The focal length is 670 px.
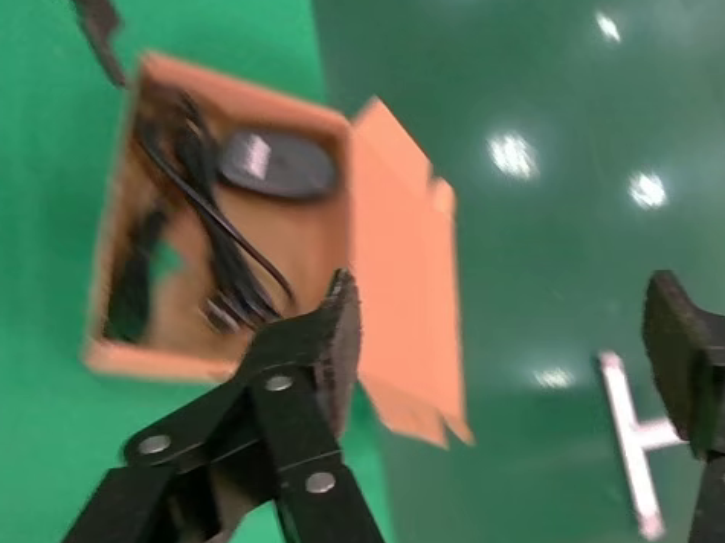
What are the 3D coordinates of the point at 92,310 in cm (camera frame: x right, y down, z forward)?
(-18.4, 2.7, 49.1)

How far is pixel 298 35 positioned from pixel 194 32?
11.9 cm

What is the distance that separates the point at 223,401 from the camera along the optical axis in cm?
11.3

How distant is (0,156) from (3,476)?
222mm

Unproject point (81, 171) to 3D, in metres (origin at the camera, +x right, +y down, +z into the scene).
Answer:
(-0.207, -0.075, 0.532)

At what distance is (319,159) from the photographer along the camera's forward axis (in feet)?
2.089

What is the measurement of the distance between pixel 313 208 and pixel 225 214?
8.5 centimetres

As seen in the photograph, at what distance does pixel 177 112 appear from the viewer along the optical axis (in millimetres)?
583

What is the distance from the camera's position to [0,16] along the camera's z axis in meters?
0.548

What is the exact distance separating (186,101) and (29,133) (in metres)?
0.121

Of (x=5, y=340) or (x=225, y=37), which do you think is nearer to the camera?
(x=5, y=340)

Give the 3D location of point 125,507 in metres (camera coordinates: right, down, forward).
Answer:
(-0.031, 0.031, 0.093)

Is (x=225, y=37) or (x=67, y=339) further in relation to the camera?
(x=225, y=37)

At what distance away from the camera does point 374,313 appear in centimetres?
63.6

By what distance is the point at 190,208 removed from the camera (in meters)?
0.575

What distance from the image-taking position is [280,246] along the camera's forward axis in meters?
0.604

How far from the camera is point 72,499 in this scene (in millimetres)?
450

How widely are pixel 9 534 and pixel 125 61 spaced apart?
0.389 metres

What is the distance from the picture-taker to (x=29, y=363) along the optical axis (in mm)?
469
